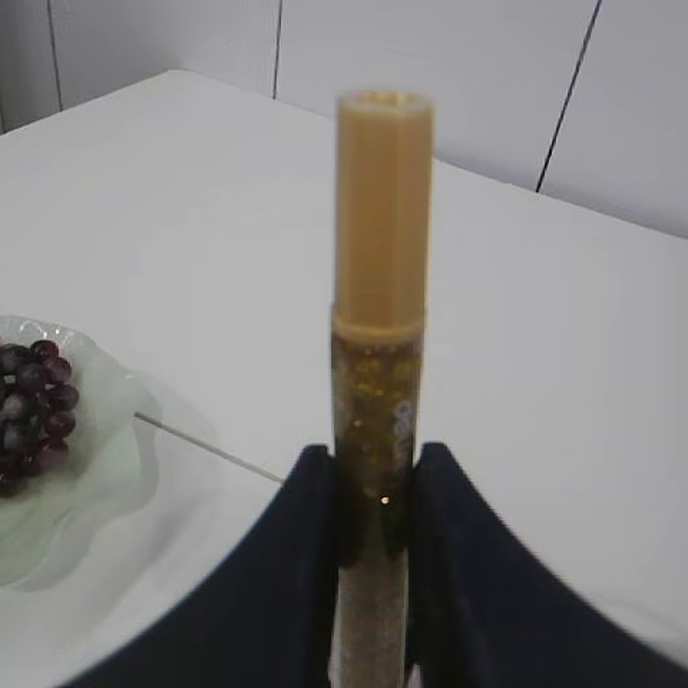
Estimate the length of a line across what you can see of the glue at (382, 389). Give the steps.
Real span ~ 1.3 cm
Edges: (331, 388), (419, 390)
Apparent span = sqrt((419 - 331)**2 + (390 - 388)**2) = 88 px
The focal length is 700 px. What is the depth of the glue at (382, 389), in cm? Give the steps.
Distance from the camera = focal length * real span / apparent span = 700 * 1.3 / 88 = 10.3 cm
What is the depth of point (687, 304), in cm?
72.7
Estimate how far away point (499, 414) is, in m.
0.558
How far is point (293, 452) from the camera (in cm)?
49.9
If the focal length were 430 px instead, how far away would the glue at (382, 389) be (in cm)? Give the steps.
Distance from the camera = focal length * real span / apparent span = 430 * 1.3 / 88 = 6.4 cm
